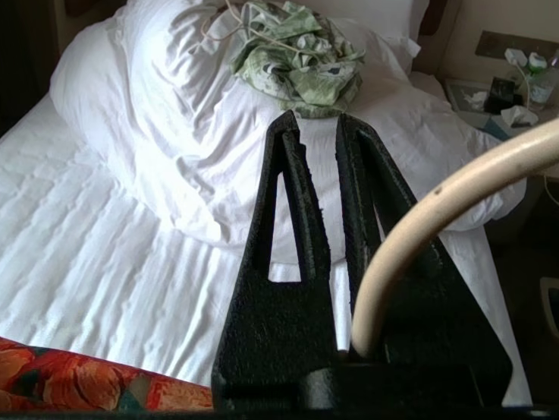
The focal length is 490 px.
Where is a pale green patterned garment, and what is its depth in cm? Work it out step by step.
Pixel: (309, 77)
Opposite edges: (242, 27), (356, 93)
Apparent size = sqrt((356 - 242)**2 + (93 - 27)**2) = 132 px
Physical size ~ 26.4 cm
Distance from the camera = focal length * physical size / apparent size = 490 * 26.4 / 132 = 98.0 cm
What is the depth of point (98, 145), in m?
1.110
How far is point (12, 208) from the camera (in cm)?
101.0
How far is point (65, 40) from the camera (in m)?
1.451
